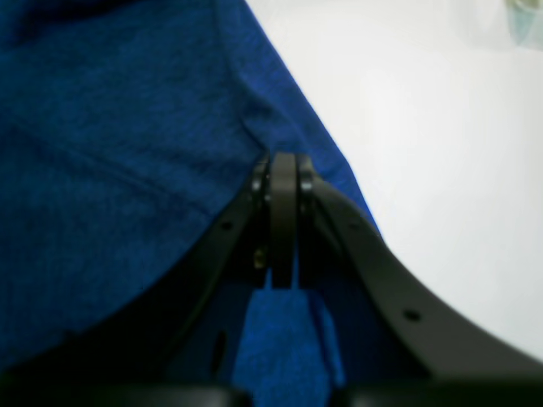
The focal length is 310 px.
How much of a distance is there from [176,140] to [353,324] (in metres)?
0.111

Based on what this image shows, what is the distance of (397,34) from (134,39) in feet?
0.418

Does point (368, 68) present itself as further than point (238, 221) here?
Yes

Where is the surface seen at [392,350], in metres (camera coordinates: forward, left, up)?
(0.054, -0.022, -0.026)

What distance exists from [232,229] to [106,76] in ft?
0.335

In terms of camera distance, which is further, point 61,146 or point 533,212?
point 533,212

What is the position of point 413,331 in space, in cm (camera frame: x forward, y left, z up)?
(5.2, -2.5, -2.2)

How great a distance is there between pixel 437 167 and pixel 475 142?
0.028 meters

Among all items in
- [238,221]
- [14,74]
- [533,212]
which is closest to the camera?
[238,221]

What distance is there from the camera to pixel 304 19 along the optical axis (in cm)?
14.9

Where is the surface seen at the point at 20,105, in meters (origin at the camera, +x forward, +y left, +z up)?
(0.132, 0.103, 0.040)

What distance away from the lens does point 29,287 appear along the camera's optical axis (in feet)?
0.456

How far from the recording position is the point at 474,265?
0.577ft

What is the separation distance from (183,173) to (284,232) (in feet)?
0.236

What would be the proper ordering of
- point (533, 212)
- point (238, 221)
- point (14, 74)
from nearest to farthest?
point (238, 221) → point (14, 74) → point (533, 212)

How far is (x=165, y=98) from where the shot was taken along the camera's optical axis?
0.142 m

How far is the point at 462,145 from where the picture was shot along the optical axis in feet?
0.552

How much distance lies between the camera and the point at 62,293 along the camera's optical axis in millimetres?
141

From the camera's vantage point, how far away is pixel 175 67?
0.141m

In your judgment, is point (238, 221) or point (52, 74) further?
point (52, 74)

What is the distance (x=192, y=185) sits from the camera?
0.146 metres

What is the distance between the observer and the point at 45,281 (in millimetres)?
140
